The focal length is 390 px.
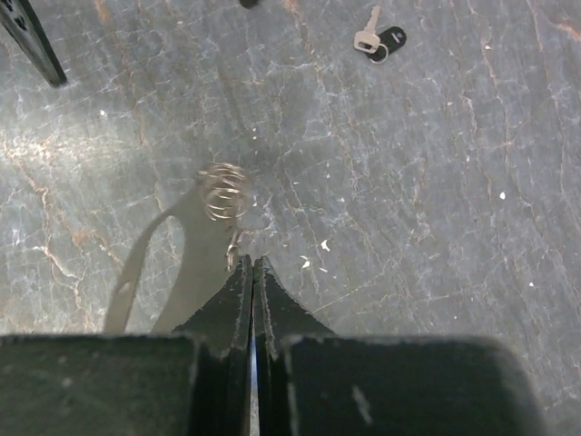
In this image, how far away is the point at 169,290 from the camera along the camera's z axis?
1.077ft

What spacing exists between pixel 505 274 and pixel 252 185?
279 millimetres

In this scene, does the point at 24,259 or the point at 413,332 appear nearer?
the point at 24,259

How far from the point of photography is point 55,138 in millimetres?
309

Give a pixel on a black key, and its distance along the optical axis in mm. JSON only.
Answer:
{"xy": [386, 39], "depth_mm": 396}

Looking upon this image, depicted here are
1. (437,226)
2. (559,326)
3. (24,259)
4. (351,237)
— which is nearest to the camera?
(24,259)

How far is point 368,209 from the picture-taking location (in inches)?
15.10

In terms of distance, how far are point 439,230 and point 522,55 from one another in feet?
0.709

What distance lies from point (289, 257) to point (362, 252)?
2.86 inches

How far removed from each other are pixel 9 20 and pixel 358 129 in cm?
32.3

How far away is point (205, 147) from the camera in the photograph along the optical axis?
343 millimetres

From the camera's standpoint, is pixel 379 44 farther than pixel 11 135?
Yes

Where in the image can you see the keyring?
(223, 192)

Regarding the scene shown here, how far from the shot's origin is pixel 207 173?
0.342 metres

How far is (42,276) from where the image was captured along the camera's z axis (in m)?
0.301

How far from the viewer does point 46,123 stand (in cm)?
30.7

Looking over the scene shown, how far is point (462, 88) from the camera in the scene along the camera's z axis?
42.0 centimetres

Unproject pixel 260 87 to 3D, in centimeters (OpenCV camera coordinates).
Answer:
(-2.8, -12.0, 36.0)

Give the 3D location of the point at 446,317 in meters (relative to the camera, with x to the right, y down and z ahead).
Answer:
(0.153, 0.099, 0.401)
